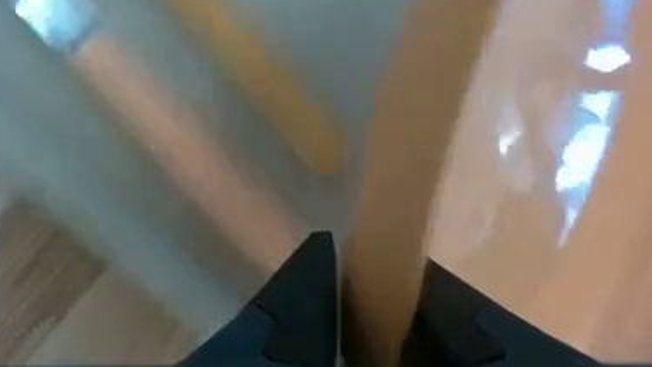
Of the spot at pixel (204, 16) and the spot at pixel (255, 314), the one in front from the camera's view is the spot at pixel (255, 314).
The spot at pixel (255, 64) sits 198 mm from the camera.
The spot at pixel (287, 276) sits 84 mm from the camera.
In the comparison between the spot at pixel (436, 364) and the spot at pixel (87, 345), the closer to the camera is the spot at pixel (436, 364).
